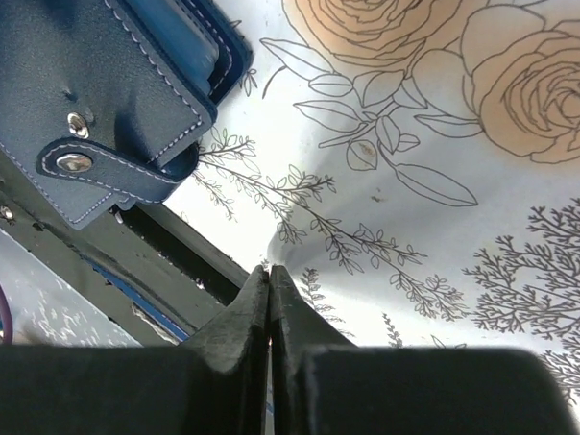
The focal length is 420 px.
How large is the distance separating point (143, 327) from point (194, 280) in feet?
0.29

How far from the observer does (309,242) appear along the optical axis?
0.449 feet

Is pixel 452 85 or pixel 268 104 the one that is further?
pixel 268 104

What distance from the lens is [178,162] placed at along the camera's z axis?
0.429 feet

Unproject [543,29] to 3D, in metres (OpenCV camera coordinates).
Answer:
(0.044, -0.032, 0.073)

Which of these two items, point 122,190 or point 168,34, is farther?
point 122,190

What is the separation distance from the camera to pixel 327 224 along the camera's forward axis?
0.13m

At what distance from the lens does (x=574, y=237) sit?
93 millimetres

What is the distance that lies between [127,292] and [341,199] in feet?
0.54

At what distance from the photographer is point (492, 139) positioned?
8.9cm

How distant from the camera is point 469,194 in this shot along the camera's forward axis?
0.10 meters

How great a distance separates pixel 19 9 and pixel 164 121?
0.05 meters

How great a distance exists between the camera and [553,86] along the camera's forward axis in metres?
0.08

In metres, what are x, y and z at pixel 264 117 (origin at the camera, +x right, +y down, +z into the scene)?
(-0.007, -0.027, 0.115)

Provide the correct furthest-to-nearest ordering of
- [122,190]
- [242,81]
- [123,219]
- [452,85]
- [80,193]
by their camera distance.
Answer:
[123,219] → [80,193] → [122,190] → [242,81] → [452,85]

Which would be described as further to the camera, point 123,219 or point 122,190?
point 123,219

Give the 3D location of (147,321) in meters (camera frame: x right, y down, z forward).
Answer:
(-0.084, 0.061, 0.239)

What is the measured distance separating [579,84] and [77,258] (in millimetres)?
247

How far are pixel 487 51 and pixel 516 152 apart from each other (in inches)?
0.87

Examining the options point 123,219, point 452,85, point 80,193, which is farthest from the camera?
point 123,219

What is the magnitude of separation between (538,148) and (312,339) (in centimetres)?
6.0

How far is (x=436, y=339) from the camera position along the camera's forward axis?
0.14 meters

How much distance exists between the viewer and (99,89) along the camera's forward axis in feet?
0.37
